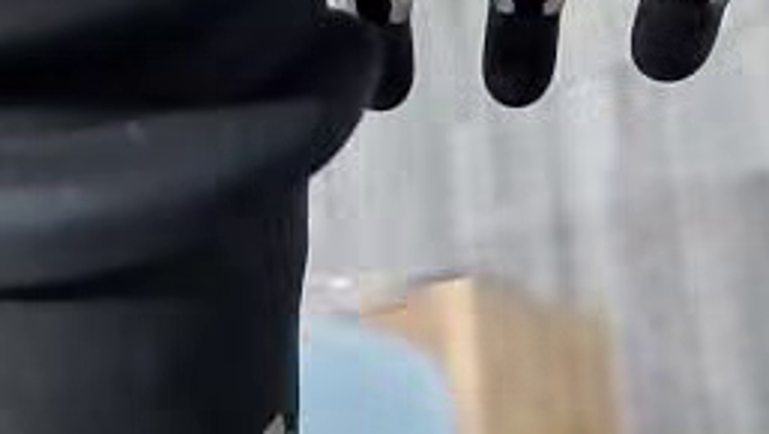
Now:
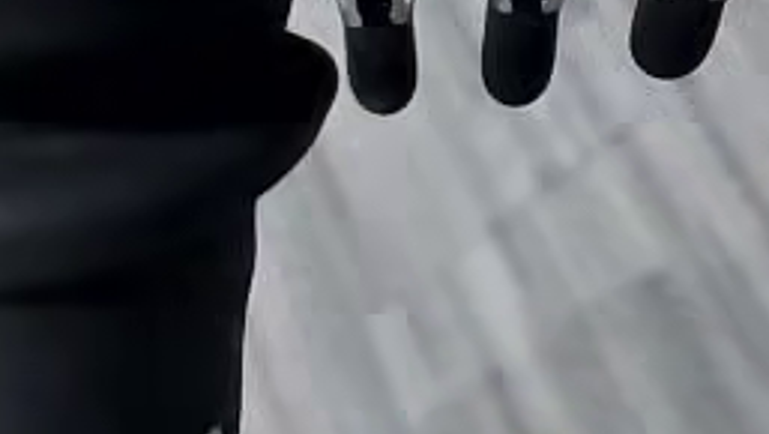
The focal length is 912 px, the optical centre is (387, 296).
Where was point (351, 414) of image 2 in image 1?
[405, 227]
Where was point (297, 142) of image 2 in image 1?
on the gripper
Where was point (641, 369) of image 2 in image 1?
[721, 272]
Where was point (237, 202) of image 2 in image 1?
on the gripper
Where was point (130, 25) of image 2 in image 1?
on the gripper
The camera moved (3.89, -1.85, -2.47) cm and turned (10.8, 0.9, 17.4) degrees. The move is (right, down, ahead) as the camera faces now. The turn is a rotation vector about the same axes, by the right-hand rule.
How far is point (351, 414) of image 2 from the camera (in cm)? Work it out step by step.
In image 1: (405, 227)
Lens distortion: small
Without the rotation = (405, 227) rotated by (-10.8, -0.9, -17.4) degrees = (395, 397)
Parallax in x = 395 - 351 = 44 px
Pixels from centre = 395 - 387 = 8 px
Depth = (focal length * move right - pixels from centre * move ahead) / parallax = (912 * 3.89 - 8 * (-2.47)) / 44 = (3547.68 - (-19.76)) / 44 = 3567.44 / 44 = 81.1 cm
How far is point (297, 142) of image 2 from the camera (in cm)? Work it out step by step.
In image 1: it moves with the camera, so can't triangulate
Depth ~ 6.8 cm
